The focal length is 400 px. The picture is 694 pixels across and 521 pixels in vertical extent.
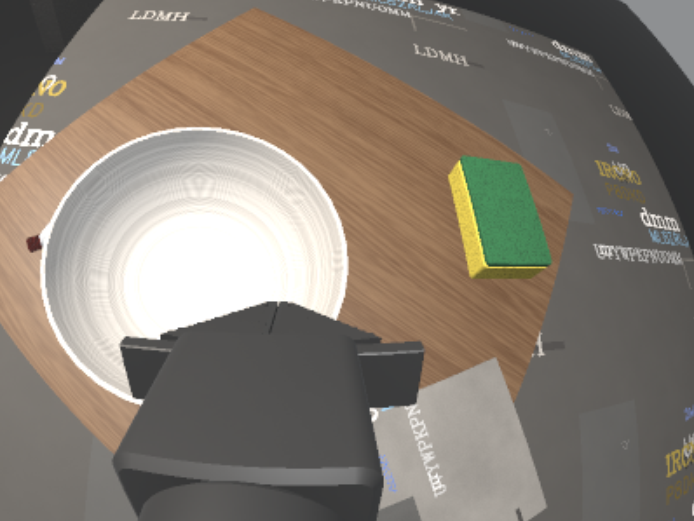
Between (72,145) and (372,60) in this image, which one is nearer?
(72,145)

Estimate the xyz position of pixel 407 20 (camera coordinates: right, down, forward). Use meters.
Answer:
(0.094, -0.335, 0.483)

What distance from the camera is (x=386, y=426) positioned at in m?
0.243

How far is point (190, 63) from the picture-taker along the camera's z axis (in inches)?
13.95

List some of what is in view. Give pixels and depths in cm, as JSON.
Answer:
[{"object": "sponge", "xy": [497, 220], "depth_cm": 31.2}, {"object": "book", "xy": [447, 480], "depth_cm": 23.5}, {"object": "bowl", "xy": [185, 243], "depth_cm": 27.1}]

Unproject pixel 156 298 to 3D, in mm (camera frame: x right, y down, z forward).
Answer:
(-129, 30, 249)

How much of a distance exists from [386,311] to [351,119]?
191 millimetres

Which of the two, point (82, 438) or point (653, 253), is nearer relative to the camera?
point (82, 438)

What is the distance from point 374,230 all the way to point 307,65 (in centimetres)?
20.9

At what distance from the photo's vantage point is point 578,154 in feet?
1.440

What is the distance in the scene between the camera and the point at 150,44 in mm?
356

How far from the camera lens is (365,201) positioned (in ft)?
1.078

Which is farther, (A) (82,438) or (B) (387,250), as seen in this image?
(B) (387,250)

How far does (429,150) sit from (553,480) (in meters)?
0.321

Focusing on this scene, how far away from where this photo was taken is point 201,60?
36.0cm

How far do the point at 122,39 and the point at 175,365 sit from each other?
43.9 centimetres

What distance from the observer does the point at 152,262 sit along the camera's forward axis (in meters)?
0.259

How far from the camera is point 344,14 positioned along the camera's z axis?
45.4cm
